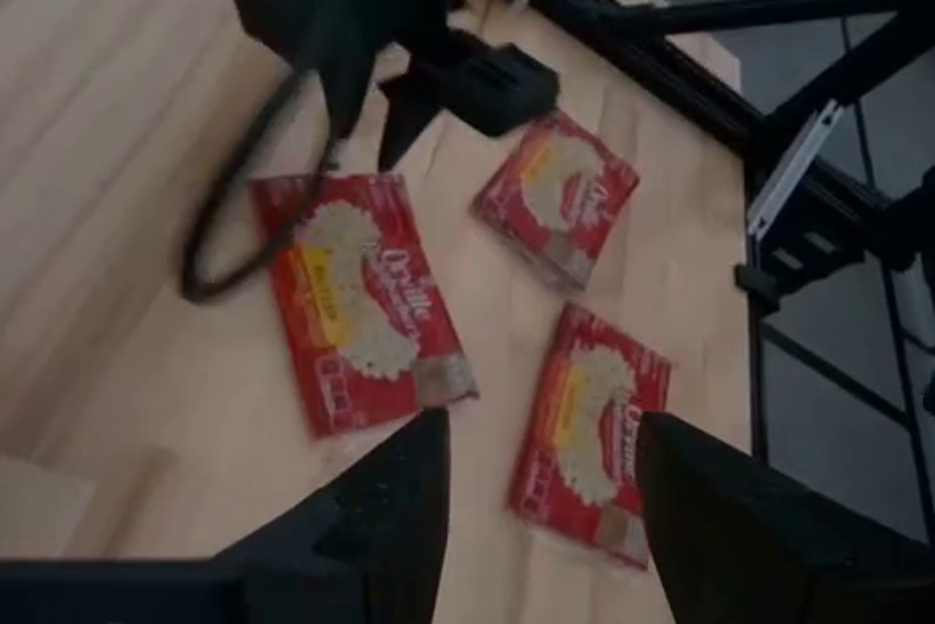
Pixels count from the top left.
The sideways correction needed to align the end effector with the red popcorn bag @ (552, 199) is 1.4 inches right.
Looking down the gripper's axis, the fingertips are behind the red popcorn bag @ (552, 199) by 16.4 inches.
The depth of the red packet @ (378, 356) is 15.0 inches.
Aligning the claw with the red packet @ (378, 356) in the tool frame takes 3.1 inches left and 3.5 inches down.
